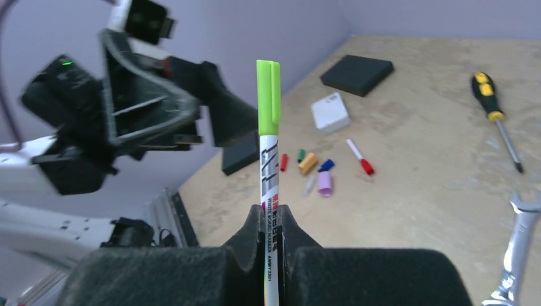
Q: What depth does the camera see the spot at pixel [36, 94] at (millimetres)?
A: Estimated at 264 millimetres.
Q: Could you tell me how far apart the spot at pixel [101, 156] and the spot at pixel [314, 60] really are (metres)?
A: It's about 0.680 metres.
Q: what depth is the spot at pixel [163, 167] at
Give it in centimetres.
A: Close to 76.0 centimetres.
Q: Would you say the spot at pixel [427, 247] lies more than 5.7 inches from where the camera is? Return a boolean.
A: True
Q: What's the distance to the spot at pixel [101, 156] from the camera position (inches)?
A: It's 12.7 inches away.
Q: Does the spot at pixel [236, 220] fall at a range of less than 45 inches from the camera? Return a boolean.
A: True
